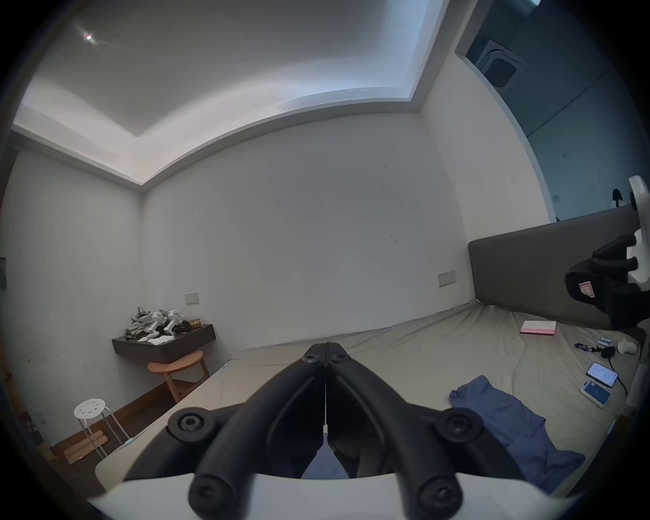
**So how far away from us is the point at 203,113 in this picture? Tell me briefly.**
1.44 m from the camera.

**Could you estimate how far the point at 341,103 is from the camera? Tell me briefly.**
Maybe 1.32 m.

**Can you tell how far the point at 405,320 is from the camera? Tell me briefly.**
1.36 m.

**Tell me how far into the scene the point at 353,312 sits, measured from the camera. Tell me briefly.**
I'd say 1.39 m.

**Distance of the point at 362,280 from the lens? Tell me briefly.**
1.39 m from the camera.

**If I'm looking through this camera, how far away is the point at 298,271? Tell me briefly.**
Depth: 1.43 m.

